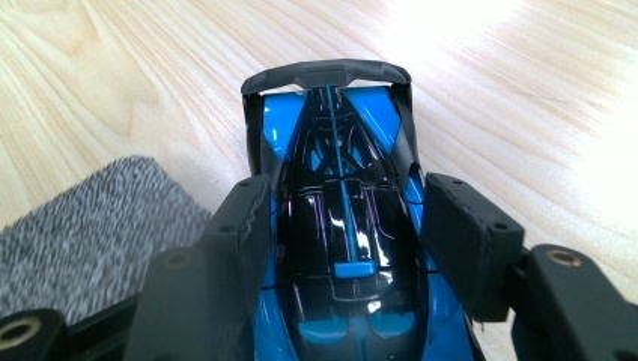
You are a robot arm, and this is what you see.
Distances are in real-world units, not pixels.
How much is the distance from the point at (506,161) to the point at (622,184)?
roughly 1.9 inches
depth from camera for the point at (506,161)
roughly 5.9 inches
How far away from the viewer does the point at (622,184) sit?
roughly 5.6 inches
Could you estimate how far the point at (467,217) is from the camera?
roughly 2.8 inches
